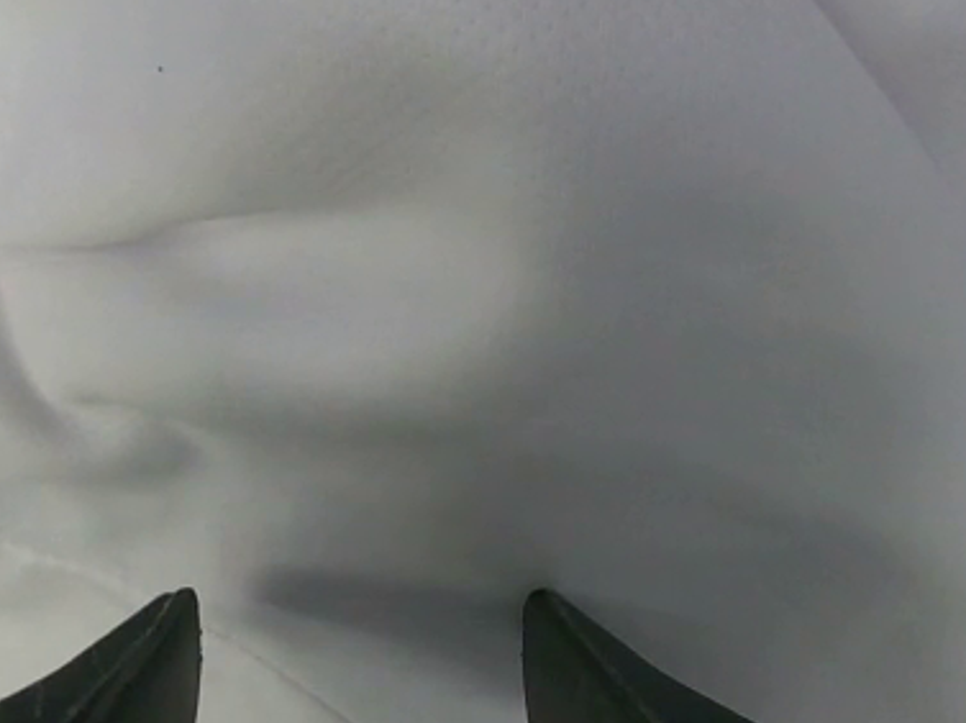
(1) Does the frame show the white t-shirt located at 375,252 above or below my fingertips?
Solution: above
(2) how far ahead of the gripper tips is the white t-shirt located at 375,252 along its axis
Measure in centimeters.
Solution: 2.3 centimeters
